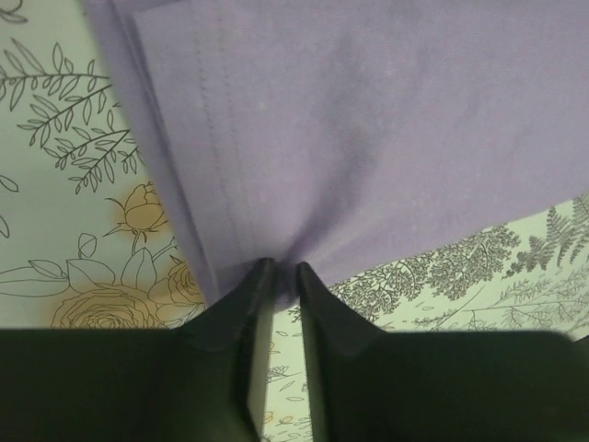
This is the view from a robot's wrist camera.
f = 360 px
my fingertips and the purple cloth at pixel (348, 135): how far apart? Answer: Roughly 6 centimeters.
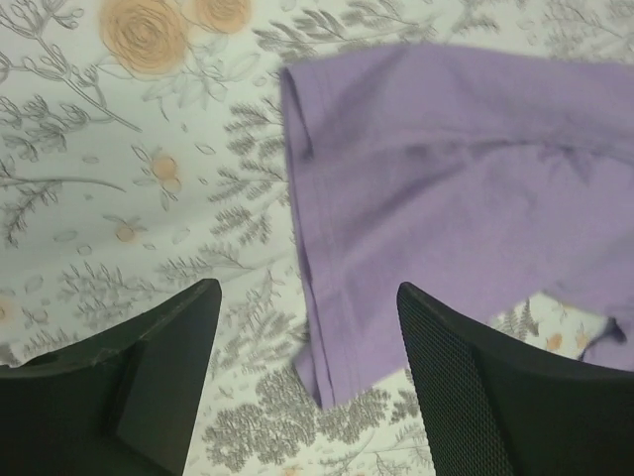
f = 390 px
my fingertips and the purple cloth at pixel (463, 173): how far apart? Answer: Roughly 17 centimeters.
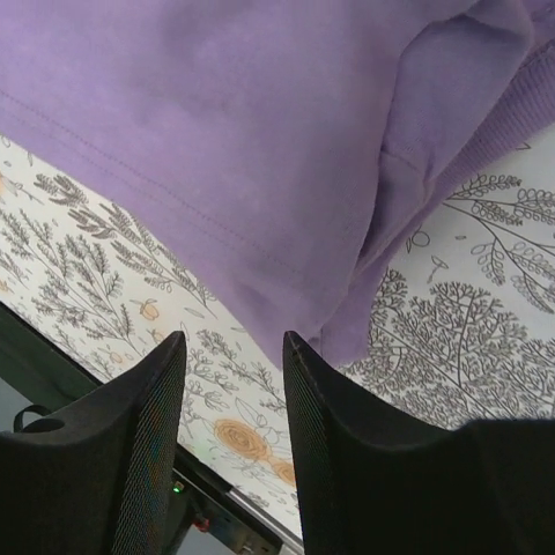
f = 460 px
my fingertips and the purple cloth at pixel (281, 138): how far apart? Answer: Roughly 7 centimeters.
